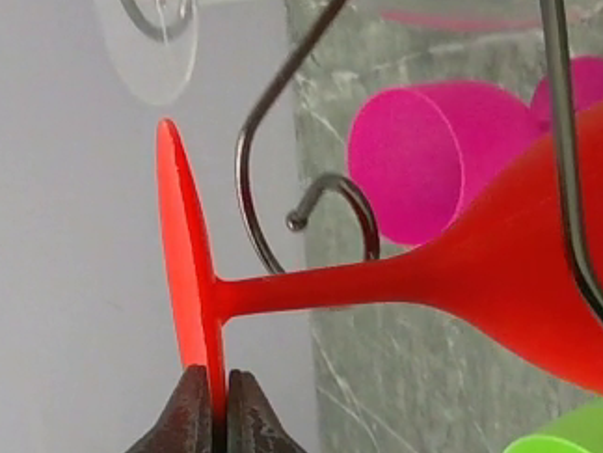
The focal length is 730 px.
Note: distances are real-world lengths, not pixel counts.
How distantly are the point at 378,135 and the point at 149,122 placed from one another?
26.6cm

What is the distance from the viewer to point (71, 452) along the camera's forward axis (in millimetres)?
614

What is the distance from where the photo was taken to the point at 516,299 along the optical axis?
0.154 metres

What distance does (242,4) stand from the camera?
65.6 cm

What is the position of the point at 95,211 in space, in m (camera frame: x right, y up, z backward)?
(-0.171, 0.012, -0.595)

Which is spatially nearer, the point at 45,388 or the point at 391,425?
the point at 45,388

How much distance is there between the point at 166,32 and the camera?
221 millimetres

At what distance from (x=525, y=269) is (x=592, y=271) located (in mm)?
14

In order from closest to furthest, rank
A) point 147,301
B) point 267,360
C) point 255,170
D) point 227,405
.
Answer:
point 227,405 → point 147,301 → point 255,170 → point 267,360

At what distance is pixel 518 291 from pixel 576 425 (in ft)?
0.804

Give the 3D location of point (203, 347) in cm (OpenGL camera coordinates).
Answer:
(-1.9, -2.3, -13.6)

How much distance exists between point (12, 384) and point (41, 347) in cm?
3.9

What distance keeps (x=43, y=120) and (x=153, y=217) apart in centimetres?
12.7

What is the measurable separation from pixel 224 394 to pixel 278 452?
31 mm

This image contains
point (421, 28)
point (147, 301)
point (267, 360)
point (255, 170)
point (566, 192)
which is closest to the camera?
point (566, 192)

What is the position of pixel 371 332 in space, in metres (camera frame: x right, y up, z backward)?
(0.065, -0.102, -0.698)

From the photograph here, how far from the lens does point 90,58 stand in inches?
22.52

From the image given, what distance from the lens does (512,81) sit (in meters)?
0.522

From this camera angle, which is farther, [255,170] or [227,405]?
[255,170]

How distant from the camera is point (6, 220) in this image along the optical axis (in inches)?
21.56

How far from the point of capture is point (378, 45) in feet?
1.992

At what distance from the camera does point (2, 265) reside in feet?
1.808
